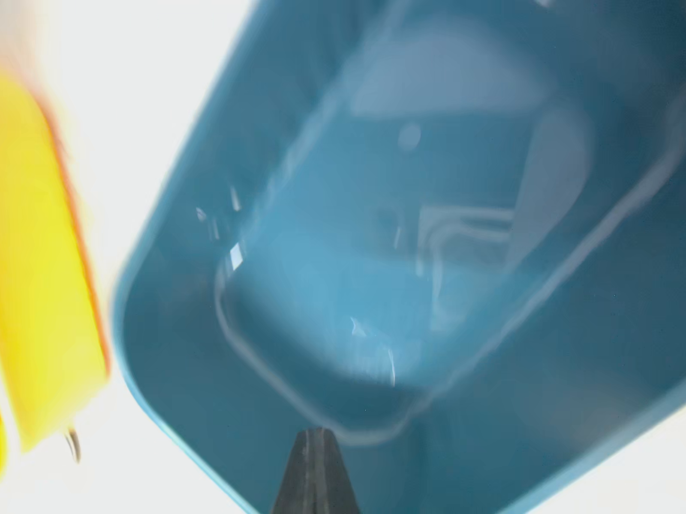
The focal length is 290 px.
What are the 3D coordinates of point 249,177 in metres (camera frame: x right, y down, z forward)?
(-0.047, -0.036, 0.140)

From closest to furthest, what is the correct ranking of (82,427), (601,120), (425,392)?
(601,120) → (425,392) → (82,427)

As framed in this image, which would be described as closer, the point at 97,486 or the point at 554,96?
the point at 554,96

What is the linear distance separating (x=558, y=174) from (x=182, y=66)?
0.19 meters

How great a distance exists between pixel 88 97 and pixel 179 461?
0.24 m

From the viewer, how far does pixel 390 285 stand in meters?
0.16

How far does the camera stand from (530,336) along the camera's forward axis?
143mm

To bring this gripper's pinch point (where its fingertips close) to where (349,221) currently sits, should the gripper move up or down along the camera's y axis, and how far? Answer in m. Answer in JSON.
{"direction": "up", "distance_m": 0.072}

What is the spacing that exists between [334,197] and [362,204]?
0.050ft

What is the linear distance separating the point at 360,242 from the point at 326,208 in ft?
0.08

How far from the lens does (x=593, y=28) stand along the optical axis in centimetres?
13.0

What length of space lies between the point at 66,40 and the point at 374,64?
180 mm

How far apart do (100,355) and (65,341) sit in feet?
0.11

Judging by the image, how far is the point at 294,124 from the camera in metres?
0.14

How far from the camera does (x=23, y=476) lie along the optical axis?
22.8 centimetres

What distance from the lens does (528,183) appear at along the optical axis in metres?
0.14

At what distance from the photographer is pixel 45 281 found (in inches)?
5.94

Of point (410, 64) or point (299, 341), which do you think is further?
point (299, 341)

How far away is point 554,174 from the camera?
139mm

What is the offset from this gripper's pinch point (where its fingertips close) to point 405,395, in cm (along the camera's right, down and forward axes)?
(4.3, 1.9, 7.2)

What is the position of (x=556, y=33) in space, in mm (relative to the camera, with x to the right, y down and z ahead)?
(87, -85, 131)

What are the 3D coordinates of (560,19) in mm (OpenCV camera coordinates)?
(87, -90, 130)

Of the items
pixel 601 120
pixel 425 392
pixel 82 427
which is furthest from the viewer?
pixel 82 427

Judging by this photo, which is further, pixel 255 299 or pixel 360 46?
pixel 255 299

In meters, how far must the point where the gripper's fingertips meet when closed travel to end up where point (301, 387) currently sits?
0.08

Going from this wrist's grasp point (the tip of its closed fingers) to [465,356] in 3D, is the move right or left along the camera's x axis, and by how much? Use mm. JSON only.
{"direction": "right", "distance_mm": 72}

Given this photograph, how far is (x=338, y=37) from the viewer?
0.423 feet
